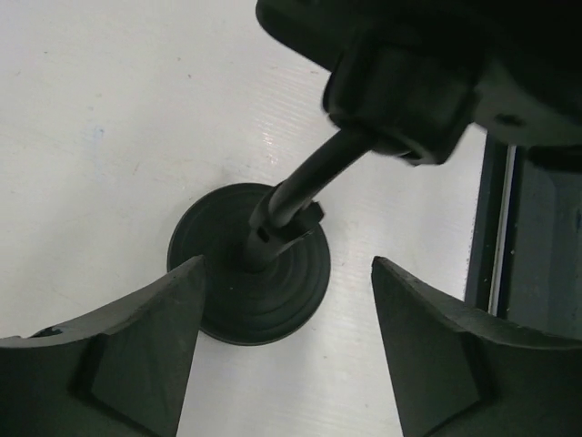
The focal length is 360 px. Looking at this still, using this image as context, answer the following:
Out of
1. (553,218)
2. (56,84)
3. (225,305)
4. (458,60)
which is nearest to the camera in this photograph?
(458,60)

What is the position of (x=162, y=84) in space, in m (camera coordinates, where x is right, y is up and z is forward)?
(-0.099, 0.106, 0.267)

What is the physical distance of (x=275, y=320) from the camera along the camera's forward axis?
234 millimetres

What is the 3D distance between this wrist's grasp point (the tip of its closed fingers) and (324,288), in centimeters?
10.5

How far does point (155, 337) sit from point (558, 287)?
1.087 ft

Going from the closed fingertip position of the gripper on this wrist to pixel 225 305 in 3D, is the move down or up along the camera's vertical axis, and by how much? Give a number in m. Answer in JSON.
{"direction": "down", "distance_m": 0.035}

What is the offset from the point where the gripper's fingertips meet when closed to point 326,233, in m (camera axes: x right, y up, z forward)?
(0.027, 0.010, 0.119)

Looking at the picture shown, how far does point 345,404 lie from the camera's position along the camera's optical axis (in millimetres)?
244

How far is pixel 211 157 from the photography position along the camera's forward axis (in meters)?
0.263

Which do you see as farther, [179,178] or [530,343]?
[179,178]

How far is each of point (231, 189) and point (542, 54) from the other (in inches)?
8.18

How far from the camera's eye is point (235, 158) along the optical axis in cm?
26.6

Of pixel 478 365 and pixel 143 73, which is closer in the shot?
pixel 478 365

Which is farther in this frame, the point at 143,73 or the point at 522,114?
the point at 143,73

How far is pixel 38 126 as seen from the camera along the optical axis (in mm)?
242

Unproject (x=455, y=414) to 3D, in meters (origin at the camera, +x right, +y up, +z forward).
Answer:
(0.034, -0.040, 0.075)

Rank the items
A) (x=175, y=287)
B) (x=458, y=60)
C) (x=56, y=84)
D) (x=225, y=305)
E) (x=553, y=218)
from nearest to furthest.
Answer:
1. (x=458, y=60)
2. (x=175, y=287)
3. (x=225, y=305)
4. (x=56, y=84)
5. (x=553, y=218)

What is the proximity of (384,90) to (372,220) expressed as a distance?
0.224 m

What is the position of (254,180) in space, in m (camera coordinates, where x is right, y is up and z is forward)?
(-0.029, 0.032, 0.266)

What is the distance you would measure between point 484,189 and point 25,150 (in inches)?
13.95

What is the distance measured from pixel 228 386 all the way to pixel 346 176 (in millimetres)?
174

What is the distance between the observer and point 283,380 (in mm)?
239

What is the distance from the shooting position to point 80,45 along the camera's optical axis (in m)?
0.261

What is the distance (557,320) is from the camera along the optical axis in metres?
0.291

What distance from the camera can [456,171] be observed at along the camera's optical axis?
30.6 cm

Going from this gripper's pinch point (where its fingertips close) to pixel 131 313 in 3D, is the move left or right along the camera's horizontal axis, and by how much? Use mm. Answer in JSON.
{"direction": "left", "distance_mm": 38}

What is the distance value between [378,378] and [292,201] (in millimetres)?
214
